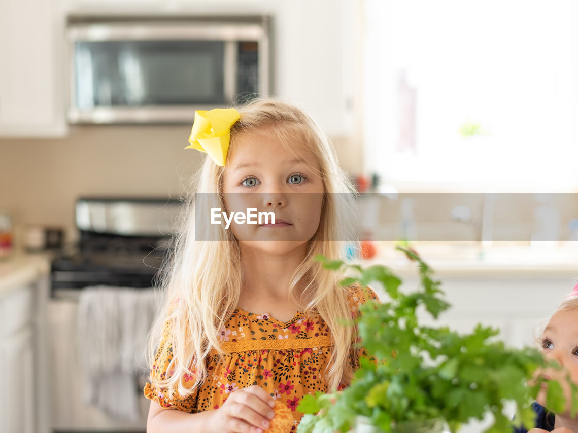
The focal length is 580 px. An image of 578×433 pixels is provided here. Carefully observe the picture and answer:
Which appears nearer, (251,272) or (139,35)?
(251,272)

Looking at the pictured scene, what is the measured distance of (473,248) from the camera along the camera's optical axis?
277 centimetres

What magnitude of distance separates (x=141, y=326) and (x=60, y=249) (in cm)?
83

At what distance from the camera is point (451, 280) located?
228 centimetres

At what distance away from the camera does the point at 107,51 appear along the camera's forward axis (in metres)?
2.47

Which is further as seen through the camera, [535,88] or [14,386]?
[535,88]

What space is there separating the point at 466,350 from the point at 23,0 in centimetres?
261

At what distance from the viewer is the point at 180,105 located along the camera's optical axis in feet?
8.18

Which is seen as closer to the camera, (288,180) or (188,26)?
(288,180)

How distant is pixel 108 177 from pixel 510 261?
194cm

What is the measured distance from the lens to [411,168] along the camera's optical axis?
303cm

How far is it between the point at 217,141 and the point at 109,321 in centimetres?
149

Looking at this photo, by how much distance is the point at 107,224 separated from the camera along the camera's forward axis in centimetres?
280

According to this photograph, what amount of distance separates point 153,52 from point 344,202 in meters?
1.71

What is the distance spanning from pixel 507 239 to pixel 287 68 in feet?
4.53

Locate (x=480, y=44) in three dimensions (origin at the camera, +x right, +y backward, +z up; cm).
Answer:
(99, -299, 89)

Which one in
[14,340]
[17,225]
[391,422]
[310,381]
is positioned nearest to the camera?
[391,422]

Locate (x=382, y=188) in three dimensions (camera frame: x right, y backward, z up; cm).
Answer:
(48, -294, 14)

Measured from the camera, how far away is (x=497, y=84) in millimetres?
2995

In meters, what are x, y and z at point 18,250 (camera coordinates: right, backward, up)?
(-1.33, -2.84, -0.17)

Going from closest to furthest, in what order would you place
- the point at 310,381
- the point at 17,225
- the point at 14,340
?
the point at 310,381 → the point at 14,340 → the point at 17,225

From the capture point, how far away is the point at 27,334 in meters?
2.31

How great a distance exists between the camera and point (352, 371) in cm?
95
